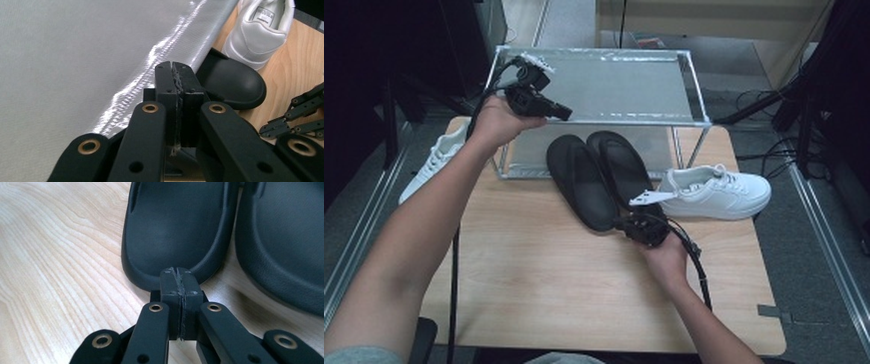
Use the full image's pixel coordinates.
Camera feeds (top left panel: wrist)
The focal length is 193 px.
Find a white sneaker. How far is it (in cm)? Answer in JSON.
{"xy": [260, 22], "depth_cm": 28.9}
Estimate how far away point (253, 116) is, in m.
0.33
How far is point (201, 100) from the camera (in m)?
0.08
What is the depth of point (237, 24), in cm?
33.2
